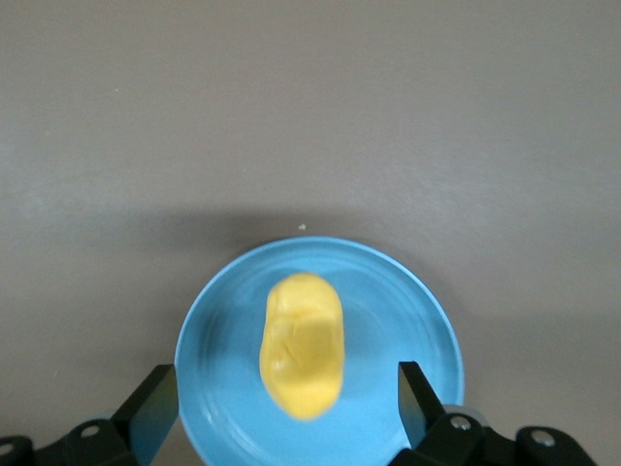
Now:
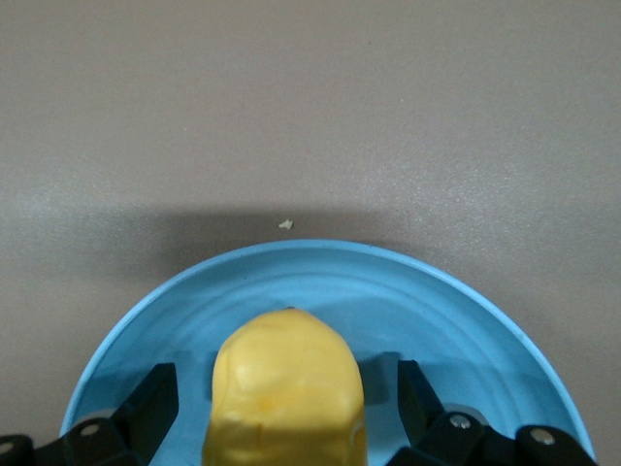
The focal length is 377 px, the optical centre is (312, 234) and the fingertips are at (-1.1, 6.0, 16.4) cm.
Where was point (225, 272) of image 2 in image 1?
[268, 254]
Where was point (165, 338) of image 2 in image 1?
[233, 290]
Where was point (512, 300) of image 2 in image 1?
[434, 278]
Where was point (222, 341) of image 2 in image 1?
[269, 289]
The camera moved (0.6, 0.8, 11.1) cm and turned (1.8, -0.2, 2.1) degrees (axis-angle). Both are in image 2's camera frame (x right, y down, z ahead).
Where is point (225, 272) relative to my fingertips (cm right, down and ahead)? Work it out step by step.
In image 1: (268, 254)
Lens distortion: small
Without the rotation = (268, 254) rotated by (-1.8, 0.2, -2.1) degrees = (270, 267)
Disparity in x = 270 - 225 = 45 px
Pixels from centre = 270 - 312 = -42 px
Depth = (focal length * move right - pixels from centre * move ahead) / disparity = (377 * 0.6 - (-42) * 11.1) / 45 = (226.2 - (-466.2)) / 45 = 692.4 / 45 = 15.4 cm
Right of the camera = (x - centre x) * depth / focal length = (225 - 312) * 15.4 / 377 = -3.6 cm
Down from the camera = (y - centre y) * depth / focal length = (272 - 234) * 15.4 / 377 = 1.6 cm
From the fingertips = (right, down, depth) - fingertips = (-3.6, 1.6, 15.4) - (-1.1, 6.0, 16.4) = (-2.5, -4.4, -1.0) cm
If I closed now, would that point be between the fingertips? no
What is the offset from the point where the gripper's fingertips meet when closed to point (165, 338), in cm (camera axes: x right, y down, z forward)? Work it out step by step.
In image 1: (233, 290)
Lens distortion: small
Without the rotation = (233, 290) rotated by (-1.8, 0.2, -2.1) degrees = (236, 305)
Disparity in x = 236 - 165 = 71 px
Pixels from centre = 236 - 312 = -76 px
Depth = (focal length * move right - pixels from centre * move ahead) / disparity = (377 * 0.6 - (-76) * 11.1) / 71 = (226.2 - (-843.6)) / 71 = 1069.8 / 71 = 15.1 cm
Right of the camera = (x - centre x) * depth / focal length = (165 - 312) * 15.1 / 377 = -5.9 cm
Down from the camera = (y - centre y) * depth / focal length = (338 - 234) * 15.1 / 377 = 4.2 cm
From the fingertips = (right, down, depth) - fingertips = (-5.9, 4.2, 15.1) - (-1.1, 6.0, 16.4) = (-4.8, -1.8, -1.3) cm
If I closed now, would that point be between the fingertips? no
